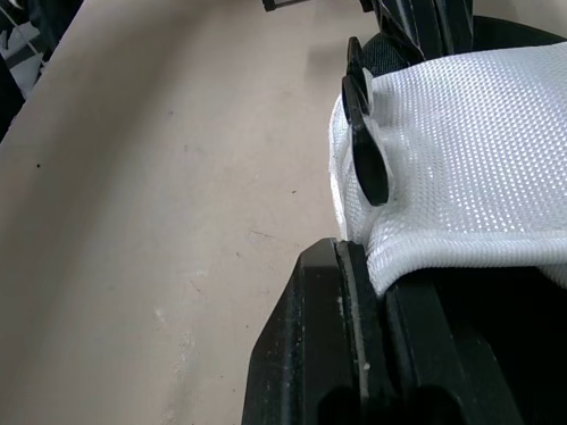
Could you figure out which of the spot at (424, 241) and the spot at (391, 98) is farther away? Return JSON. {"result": "spot at (391, 98)"}
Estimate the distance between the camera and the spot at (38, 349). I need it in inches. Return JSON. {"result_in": 6.1}
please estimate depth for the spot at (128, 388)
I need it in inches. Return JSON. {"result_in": 5.5}
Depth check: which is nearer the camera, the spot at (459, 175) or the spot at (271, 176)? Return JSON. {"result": "spot at (459, 175)"}
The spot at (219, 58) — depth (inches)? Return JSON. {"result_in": 9.7}
